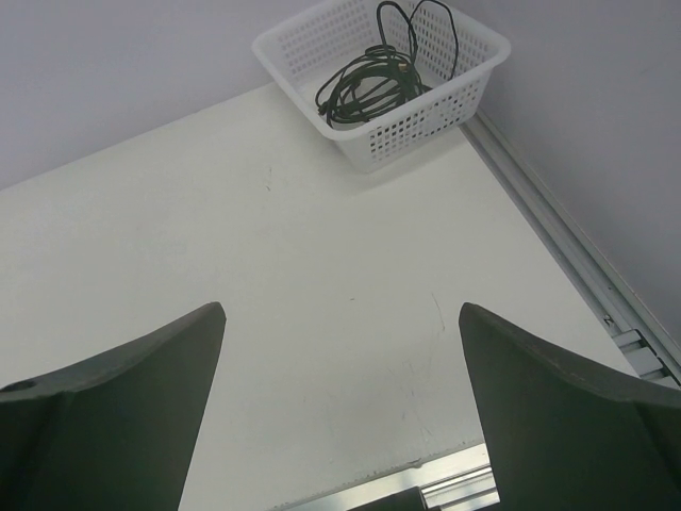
The additional distance from the camera to the surface at [163, 54], beyond the surface at [317, 334], is 242 mm.
From the lens, the surface at [394, 26] is about 726 mm away.
Measured from the camera, the white basket @ [426, 127] is 553 mm away.
The distance separating the surface at [163, 54] and the white basket @ [426, 127] is roughly 482 mm.
Measured from the camera, the surface at [533, 205] is 499 mm away.
From the lens, the surface at [574, 374] is about 80 mm away.
The z-distance from the camera to the surface at [142, 407] is 90 mm.
The scene depth at the surface at [455, 49] is 600 mm.
